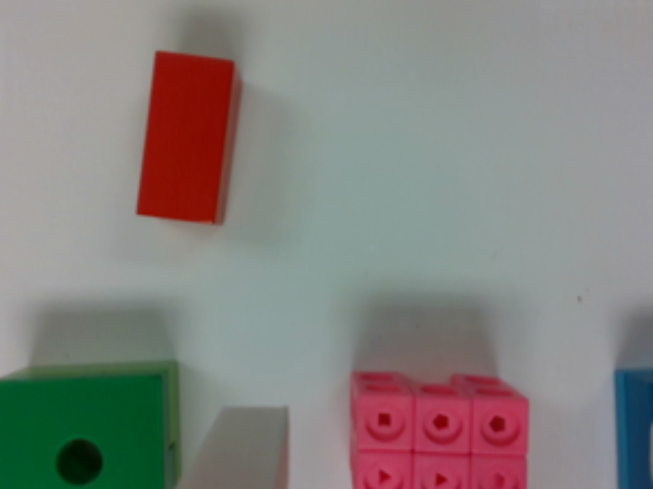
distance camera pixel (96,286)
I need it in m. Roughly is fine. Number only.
0.27
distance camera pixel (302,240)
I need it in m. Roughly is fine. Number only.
0.27
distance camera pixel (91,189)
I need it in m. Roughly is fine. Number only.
0.27
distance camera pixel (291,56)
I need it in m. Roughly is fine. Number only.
0.27
